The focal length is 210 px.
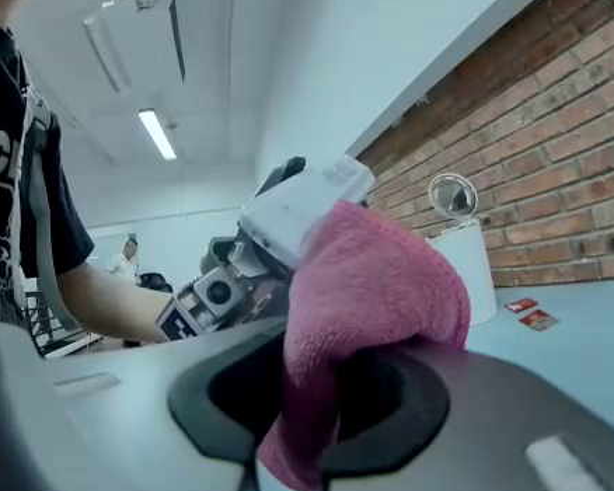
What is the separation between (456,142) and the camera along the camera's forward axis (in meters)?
0.539

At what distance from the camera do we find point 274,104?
207.5 cm

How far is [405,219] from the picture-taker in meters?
0.849

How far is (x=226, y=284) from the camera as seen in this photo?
0.503 feet

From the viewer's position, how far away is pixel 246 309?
0.154 m

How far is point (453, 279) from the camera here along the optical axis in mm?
84

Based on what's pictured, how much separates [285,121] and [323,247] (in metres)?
2.030

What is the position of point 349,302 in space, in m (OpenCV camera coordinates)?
(0.017, 0.023, 0.085)

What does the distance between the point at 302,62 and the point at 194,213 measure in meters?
3.676

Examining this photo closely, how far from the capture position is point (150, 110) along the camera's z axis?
6.700ft

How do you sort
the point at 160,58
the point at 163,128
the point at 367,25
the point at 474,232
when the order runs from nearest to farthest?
1. the point at 474,232
2. the point at 367,25
3. the point at 160,58
4. the point at 163,128

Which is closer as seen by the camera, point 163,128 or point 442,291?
point 442,291

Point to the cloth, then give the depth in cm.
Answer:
(376, 281), 8.7 cm

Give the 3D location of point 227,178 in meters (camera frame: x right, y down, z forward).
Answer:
(-1.689, -1.376, 4.175)

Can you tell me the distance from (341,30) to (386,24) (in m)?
0.356

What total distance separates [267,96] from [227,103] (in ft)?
2.207

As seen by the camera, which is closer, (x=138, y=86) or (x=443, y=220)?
(x=443, y=220)

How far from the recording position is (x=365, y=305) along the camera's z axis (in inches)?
3.30
